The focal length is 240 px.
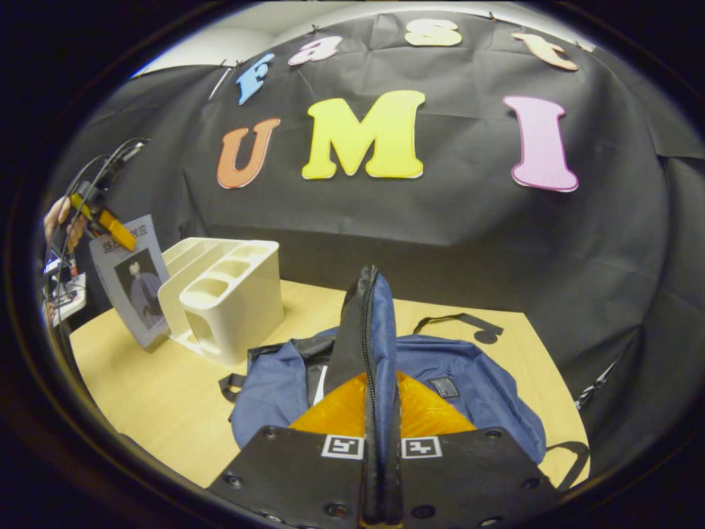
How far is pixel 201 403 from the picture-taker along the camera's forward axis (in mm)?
252

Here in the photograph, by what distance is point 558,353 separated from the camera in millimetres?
454

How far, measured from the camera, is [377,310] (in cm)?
16.1

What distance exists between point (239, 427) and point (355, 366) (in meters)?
0.21

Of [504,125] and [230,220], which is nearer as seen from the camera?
[504,125]

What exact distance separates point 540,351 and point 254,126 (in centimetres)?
120.5

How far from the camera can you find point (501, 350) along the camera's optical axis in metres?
0.40

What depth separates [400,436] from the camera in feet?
0.22

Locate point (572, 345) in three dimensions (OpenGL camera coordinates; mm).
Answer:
(610, -242, -422)

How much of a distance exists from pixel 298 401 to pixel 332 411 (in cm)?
21.8

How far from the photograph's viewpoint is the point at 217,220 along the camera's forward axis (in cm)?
88.4

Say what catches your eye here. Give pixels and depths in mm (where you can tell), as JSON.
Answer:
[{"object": "schoolbag", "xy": [457, 397], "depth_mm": 262}, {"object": "book", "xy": [134, 284]}, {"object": "bench", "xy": [156, 397]}]

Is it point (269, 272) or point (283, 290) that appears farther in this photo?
point (283, 290)

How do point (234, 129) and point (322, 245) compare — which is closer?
point (322, 245)

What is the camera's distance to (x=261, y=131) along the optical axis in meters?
0.73

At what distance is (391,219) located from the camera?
1.905 ft

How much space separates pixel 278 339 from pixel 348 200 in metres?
0.42

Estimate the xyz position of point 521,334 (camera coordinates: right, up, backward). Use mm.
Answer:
(391, -178, -437)
